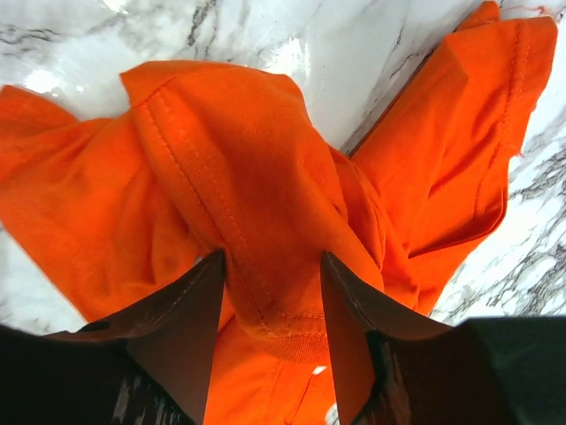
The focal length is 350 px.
The distance from the camera to the spot at pixel (x=26, y=84) is 6 in.
Between the spot at pixel (x=437, y=73) and the spot at pixel (x=240, y=197), the one lying at greater depth is the spot at pixel (x=437, y=73).
Between the spot at pixel (x=233, y=350) and the spot at pixel (x=545, y=344), the one that lies farther from the camera is the spot at pixel (x=233, y=350).
The spot at pixel (x=393, y=90) lies at roughly 8 in from the camera.
Along the camera's viewing axis, the spot at pixel (x=399, y=241) is 8 in out.
The Euclidean distance from the spot at pixel (x=437, y=73) to the spot at pixel (x=399, y=241) measures 4 in.
Taking depth into account, the spot at pixel (x=240, y=197) and the spot at pixel (x=545, y=344) are 4 in apart.
